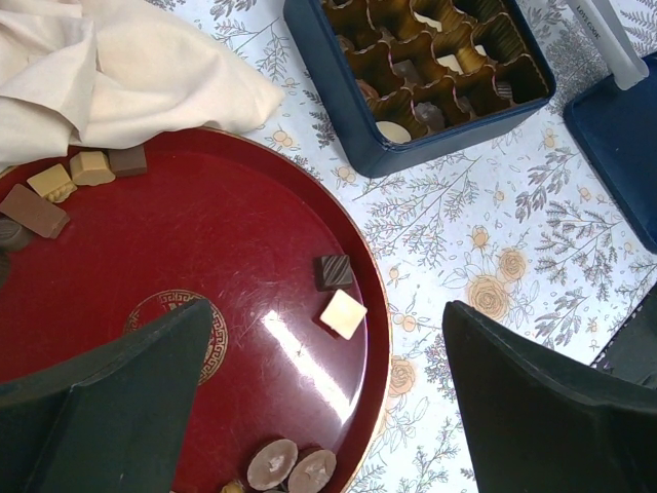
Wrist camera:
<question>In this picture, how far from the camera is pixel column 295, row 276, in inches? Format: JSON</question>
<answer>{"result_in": 13.1}</answer>
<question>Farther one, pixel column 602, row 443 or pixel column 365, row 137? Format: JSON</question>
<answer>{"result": "pixel column 365, row 137"}</answer>
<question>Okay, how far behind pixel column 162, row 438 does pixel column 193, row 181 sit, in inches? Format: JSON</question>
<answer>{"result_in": 8.7}</answer>
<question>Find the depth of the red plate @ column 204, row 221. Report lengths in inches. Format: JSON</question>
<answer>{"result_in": 12.8}</answer>
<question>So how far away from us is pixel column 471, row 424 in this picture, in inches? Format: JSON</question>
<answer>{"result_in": 4.7}</answer>
